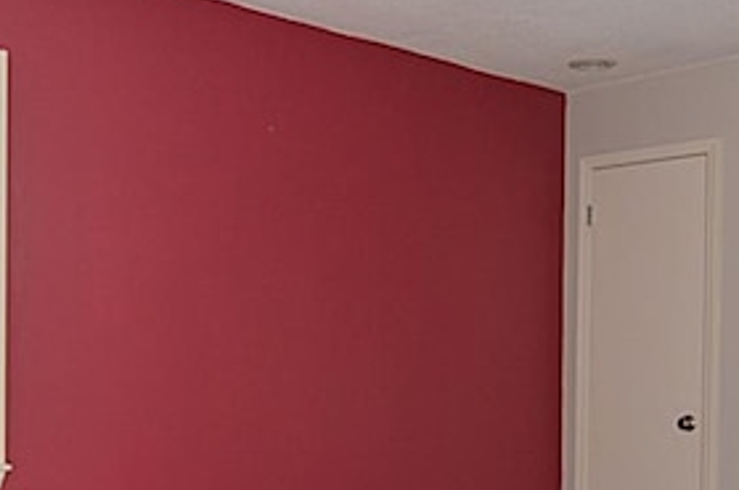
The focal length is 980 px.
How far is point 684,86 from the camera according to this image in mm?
4100

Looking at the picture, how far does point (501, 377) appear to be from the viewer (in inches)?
169

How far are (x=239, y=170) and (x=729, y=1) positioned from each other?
1.75 meters

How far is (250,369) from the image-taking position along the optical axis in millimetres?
3447

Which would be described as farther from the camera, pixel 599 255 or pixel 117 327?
pixel 599 255

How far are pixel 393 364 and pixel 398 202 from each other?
64cm

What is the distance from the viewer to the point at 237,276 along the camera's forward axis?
3426 millimetres

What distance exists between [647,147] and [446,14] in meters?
1.24

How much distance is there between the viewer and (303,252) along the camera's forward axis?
3613mm

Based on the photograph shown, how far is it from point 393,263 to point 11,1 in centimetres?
161

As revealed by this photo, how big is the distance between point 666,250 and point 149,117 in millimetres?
2193

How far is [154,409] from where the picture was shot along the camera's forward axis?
126 inches

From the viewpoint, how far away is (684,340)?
13.2 ft

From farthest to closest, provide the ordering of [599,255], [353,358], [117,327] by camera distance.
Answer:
[599,255] → [353,358] → [117,327]

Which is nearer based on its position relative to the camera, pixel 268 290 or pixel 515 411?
pixel 268 290

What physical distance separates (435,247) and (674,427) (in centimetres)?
129

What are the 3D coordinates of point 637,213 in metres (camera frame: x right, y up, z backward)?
(1.19, 0.14, -4.26)

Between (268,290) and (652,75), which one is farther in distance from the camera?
(652,75)

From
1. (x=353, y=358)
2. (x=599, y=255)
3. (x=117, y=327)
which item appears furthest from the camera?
(x=599, y=255)

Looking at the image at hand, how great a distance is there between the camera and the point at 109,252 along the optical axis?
3150 millimetres

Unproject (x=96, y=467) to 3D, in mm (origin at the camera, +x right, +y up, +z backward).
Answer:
(-839, -696, -3085)

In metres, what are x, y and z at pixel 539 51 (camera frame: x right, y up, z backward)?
(0.68, 0.77, -3.93)

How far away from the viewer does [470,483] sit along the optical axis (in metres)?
4.12
